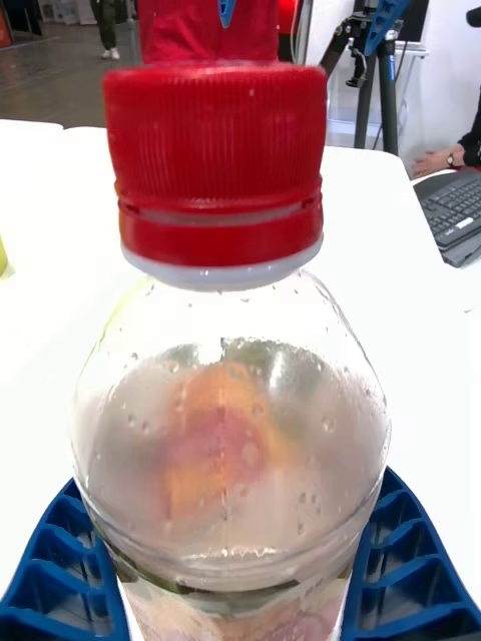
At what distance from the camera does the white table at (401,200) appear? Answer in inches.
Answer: 21 inches
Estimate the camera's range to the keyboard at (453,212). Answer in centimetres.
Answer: 80 centimetres
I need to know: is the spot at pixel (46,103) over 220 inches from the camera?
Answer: No
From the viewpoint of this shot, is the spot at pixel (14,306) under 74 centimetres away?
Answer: Yes
